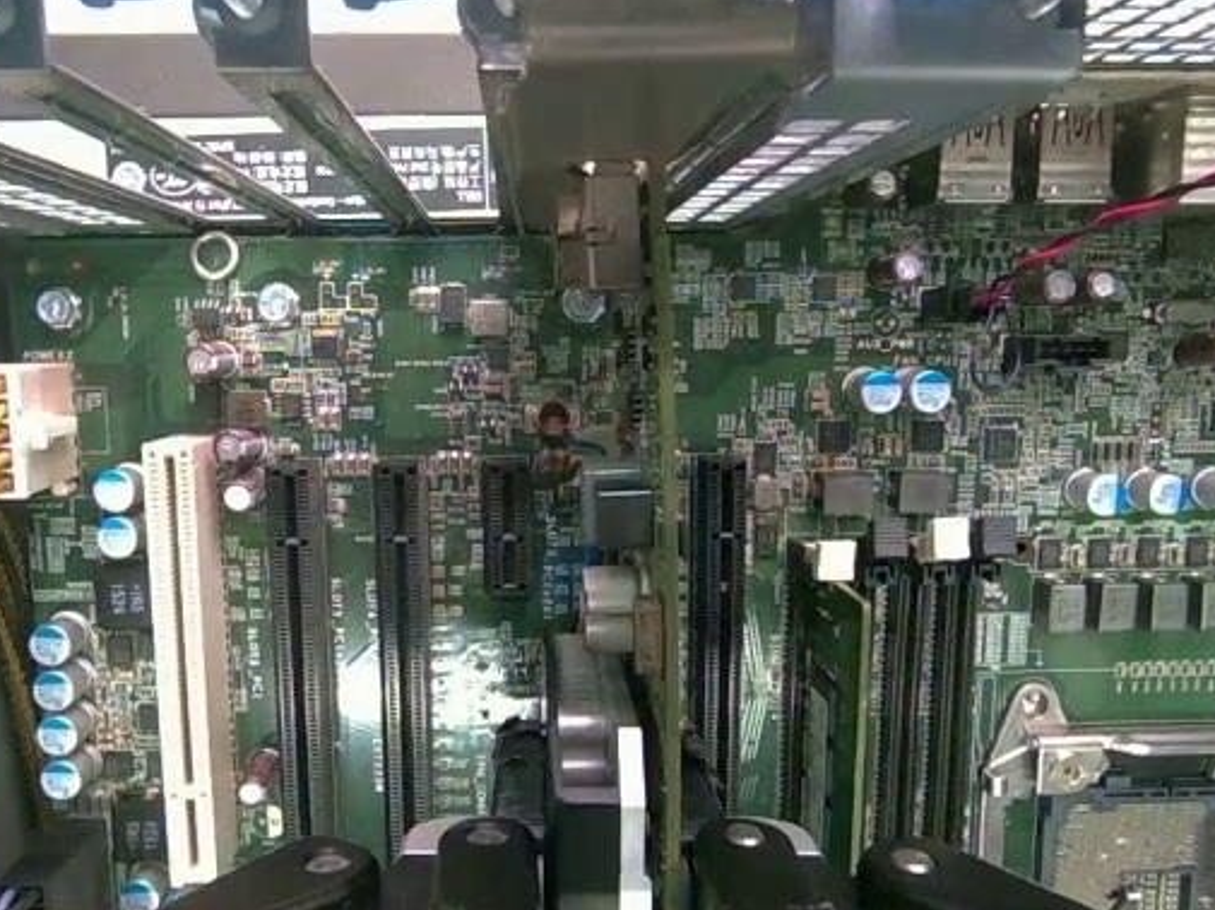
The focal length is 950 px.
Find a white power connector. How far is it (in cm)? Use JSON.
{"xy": [39, 388], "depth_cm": 16.7}
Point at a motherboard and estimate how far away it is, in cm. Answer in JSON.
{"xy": [994, 576], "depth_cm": 18.4}
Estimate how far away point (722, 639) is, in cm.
18.3
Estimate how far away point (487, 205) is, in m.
0.180
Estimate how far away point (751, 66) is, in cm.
7.8
